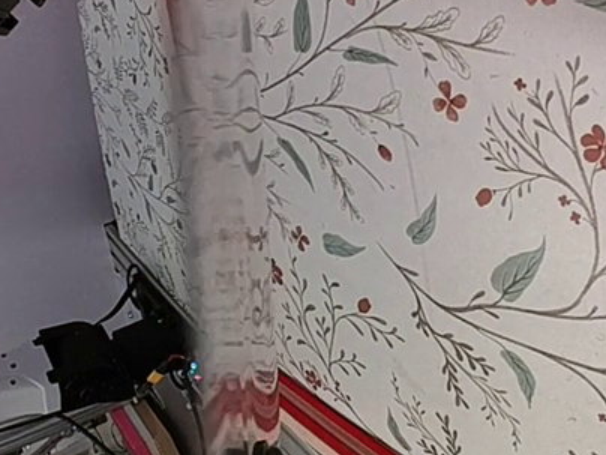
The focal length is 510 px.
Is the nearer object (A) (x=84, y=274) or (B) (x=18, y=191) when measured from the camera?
(B) (x=18, y=191)

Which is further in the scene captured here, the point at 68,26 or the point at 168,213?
the point at 68,26

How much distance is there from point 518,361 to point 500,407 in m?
0.028

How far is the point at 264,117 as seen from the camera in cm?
27.2

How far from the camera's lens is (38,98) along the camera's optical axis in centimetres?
54.4

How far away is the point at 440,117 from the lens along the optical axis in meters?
0.180

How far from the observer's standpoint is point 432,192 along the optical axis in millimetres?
195

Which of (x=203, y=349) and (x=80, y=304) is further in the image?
(x=80, y=304)

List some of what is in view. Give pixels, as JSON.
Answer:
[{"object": "wavy see-through strip", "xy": [227, 225]}]

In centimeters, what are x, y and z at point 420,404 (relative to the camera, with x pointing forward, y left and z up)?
(24.4, -6.1, -8.9)

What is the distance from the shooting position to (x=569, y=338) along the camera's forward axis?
16.3cm

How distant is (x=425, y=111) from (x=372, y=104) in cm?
2.8

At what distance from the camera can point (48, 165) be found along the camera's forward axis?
58.7 cm

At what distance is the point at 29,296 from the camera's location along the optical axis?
2.089 ft

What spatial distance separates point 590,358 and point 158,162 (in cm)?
36.6

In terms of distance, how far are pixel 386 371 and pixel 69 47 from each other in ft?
1.709

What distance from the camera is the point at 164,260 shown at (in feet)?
1.644

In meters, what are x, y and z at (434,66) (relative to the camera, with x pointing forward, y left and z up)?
(0.173, -0.048, 0.057)
